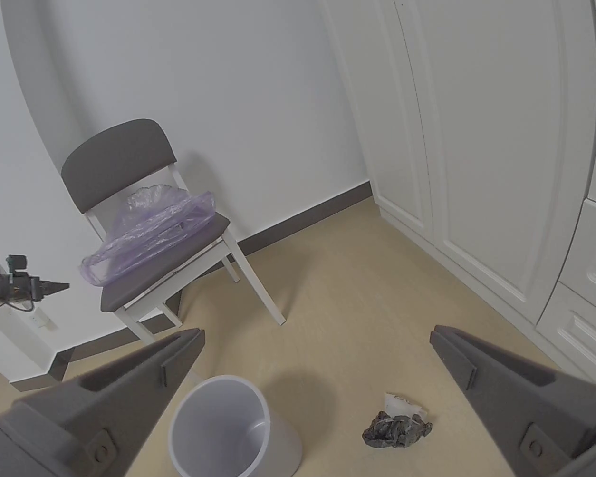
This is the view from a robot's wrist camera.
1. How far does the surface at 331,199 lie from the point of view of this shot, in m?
1.245 m
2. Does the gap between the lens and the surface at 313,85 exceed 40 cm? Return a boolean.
true
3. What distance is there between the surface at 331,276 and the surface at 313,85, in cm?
81.1 cm
